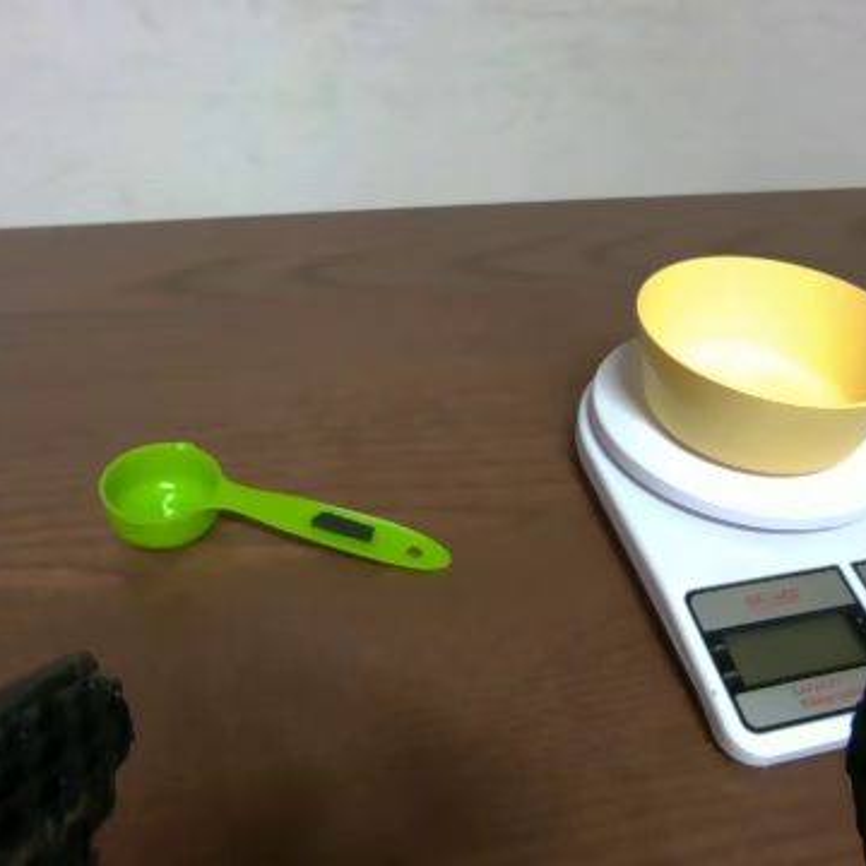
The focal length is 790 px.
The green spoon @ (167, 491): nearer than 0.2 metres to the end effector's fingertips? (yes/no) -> no
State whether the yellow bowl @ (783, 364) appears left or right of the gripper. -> Right, that's it.
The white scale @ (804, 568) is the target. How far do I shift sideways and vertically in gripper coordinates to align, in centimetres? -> Move 12.0 centimetres right and 10.8 centimetres down.
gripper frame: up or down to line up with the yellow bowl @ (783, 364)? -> You'd move down.
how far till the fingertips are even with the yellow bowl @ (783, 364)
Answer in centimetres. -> 28.6 centimetres forward.
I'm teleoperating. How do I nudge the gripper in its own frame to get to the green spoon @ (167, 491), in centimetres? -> The gripper should go 13.8 centimetres left, 9.4 centimetres down and 21.2 centimetres forward.
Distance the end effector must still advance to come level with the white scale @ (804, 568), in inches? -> 7.0 inches in the pointing direction.
